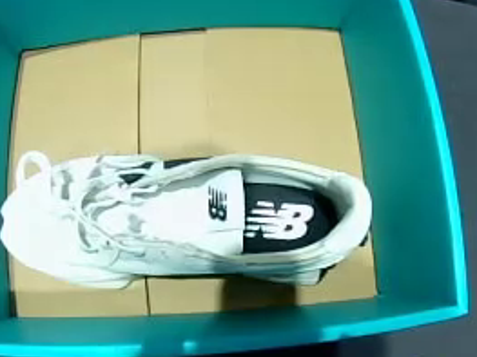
<question>teleop here, will the white sneaker fit between the pads at 0.1 m open?</question>
<answer>Yes.</answer>
<question>Please tell me the depth of the white sneaker as seen from the camera. (in m)</question>
<answer>0.240 m.</answer>
